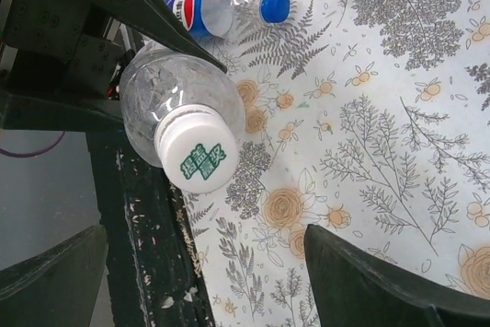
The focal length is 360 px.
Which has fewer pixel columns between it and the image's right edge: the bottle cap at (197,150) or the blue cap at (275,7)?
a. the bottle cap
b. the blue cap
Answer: b.
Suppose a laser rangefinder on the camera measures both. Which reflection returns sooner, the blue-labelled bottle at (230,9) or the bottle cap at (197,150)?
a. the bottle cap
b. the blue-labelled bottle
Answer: a.
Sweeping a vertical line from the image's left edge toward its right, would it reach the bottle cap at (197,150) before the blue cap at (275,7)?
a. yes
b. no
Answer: a.
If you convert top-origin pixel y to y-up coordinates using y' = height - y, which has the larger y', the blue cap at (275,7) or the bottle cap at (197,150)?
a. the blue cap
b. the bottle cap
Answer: a.
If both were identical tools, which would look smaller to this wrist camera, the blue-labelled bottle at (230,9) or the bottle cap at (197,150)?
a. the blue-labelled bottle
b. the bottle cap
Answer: a.
